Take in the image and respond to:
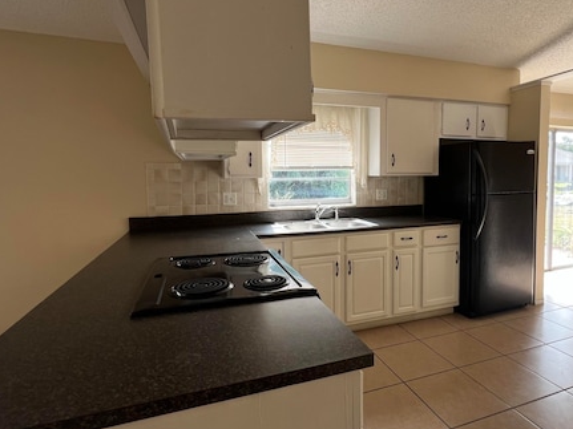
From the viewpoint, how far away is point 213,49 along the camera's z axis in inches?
29.0

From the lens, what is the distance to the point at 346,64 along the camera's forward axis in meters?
2.83

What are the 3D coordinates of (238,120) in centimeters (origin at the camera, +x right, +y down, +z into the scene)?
(-10, -22, 78)

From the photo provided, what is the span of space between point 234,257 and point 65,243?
162 cm

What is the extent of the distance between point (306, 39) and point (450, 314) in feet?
10.2

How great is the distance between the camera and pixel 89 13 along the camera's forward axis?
2.27 metres

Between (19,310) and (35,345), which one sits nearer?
(35,345)

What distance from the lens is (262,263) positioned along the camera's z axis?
65.9 inches

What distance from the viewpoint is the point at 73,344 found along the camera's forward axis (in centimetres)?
96

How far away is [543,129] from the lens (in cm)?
299

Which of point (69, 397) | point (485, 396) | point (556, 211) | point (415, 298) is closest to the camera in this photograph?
point (69, 397)

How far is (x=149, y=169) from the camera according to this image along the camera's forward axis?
2.79 m

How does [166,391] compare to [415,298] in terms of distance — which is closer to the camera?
[166,391]

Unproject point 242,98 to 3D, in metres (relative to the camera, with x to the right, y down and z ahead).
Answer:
(-0.09, -0.26, 0.77)

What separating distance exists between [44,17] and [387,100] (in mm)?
2606

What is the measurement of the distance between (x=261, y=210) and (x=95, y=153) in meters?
1.33

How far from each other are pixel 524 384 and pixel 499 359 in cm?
29

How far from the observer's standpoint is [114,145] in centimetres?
271

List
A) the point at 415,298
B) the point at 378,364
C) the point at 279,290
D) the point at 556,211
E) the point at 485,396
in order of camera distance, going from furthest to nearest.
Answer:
the point at 556,211 → the point at 415,298 → the point at 378,364 → the point at 485,396 → the point at 279,290

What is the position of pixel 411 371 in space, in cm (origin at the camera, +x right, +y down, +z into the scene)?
(86, 105, 227)

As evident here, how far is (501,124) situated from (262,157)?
2545mm

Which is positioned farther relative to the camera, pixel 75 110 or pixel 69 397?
pixel 75 110

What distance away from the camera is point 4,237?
2.62m
